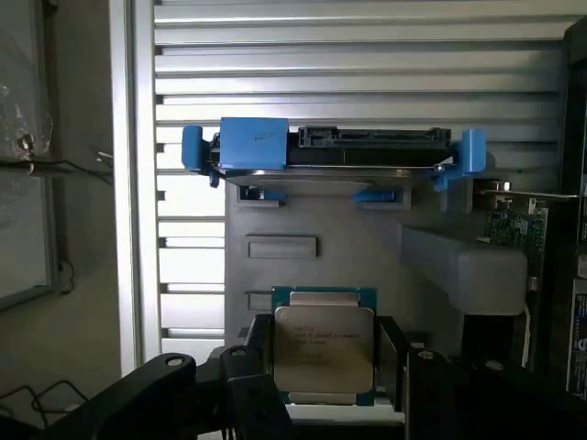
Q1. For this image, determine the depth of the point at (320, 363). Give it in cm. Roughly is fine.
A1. 13 centimetres

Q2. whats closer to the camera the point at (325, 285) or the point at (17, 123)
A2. the point at (325, 285)

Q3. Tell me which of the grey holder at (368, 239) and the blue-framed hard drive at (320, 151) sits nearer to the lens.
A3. the blue-framed hard drive

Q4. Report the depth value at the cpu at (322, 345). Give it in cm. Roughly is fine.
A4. 14 centimetres

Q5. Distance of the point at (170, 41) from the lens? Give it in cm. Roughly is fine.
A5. 30 centimetres

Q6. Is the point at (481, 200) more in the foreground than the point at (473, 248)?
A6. nope

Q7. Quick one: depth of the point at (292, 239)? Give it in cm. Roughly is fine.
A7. 29 centimetres

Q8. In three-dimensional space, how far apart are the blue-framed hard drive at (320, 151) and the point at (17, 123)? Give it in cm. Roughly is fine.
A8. 115 centimetres

